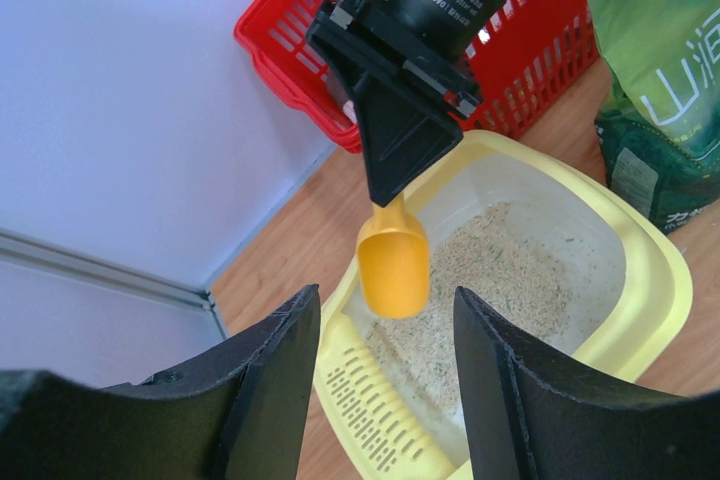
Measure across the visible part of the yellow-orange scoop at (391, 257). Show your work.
Actual size ~ 5.6 cm
Edge pixels: (358, 261), (428, 253)
Size in pixels = sqrt((428 - 358)**2 + (261 - 253)**2) = 70 px
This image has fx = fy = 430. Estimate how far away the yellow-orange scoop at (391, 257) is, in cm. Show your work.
Depth = focal length * actual size / size in pixels = 430 * 5.6 / 70 = 34.4 cm
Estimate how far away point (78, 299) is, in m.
0.61
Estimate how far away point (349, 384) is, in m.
0.47
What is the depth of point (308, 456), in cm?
56.6
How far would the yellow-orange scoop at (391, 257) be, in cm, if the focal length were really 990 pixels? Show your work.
Depth = focal length * actual size / size in pixels = 990 * 5.6 / 70 = 79.2 cm
